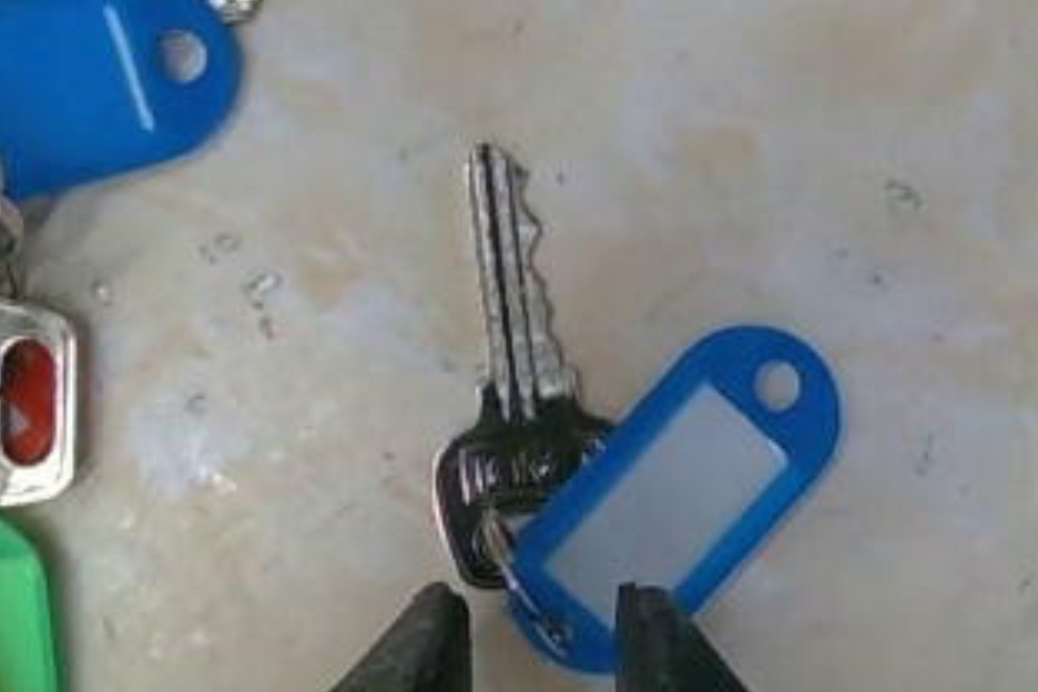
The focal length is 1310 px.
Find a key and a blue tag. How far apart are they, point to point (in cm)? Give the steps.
Key: at (533, 434), depth ≈ 15.8 cm
Blue tag: at (710, 460), depth ≈ 16.0 cm
Difference across the image ≈ 2.2 cm
Depth difference = 16.0 − 15.8 = 0.2 cm
Distance = √(difference across the image² + depth difference²) = √(2.2² + 0.2²) = 2.2 cm
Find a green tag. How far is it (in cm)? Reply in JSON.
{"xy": [1, 573], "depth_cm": 15.2}
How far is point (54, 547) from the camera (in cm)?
15.7
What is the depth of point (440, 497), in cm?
15.9
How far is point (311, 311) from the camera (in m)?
0.157
